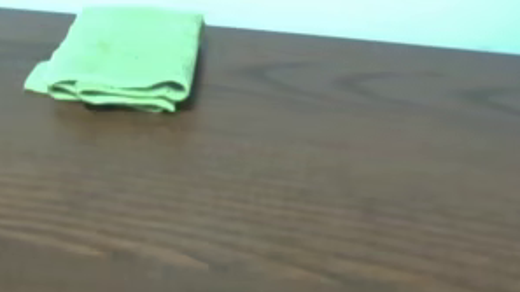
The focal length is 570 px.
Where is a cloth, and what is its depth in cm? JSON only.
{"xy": [121, 63], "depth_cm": 45.5}
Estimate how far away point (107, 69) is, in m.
0.450
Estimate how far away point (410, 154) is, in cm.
42.5
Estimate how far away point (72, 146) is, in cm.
41.5
